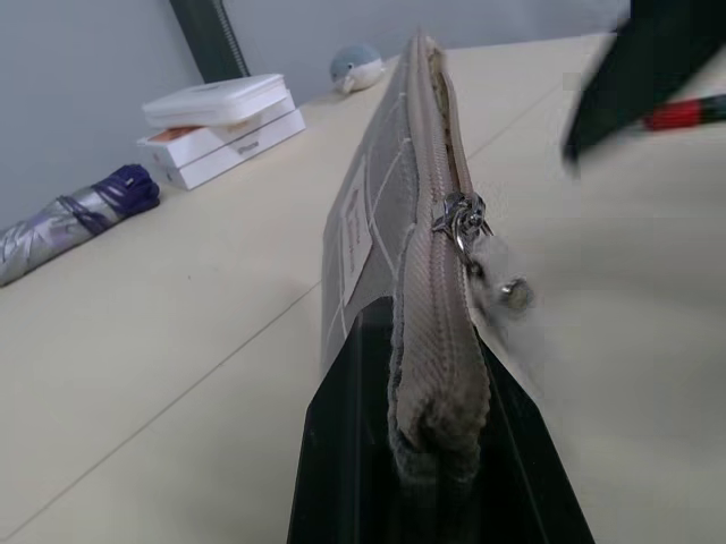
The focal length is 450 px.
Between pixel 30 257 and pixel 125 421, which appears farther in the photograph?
pixel 30 257

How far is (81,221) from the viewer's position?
466 millimetres

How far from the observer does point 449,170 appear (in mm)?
95

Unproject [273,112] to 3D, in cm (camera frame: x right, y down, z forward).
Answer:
(-10.7, -19.9, 55.3)

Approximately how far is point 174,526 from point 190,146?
1.409 ft

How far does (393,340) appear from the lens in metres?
0.067

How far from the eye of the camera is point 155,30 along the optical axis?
2.650 feet

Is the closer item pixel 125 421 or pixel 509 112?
pixel 125 421

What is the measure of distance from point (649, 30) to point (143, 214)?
0.504 m

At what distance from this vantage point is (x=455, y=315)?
6.5 cm

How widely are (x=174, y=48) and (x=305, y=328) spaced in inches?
31.67

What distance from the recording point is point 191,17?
817 millimetres

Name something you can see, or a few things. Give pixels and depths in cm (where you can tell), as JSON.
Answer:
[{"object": "red marker", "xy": [680, 111]}, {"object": "pouch", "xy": [369, 209], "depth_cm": 13.8}]

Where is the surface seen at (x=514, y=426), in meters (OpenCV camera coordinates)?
(0.021, 0.021, 0.062)

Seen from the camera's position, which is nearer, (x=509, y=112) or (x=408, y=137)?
(x=408, y=137)

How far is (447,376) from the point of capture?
58 millimetres

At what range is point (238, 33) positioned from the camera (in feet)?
2.920
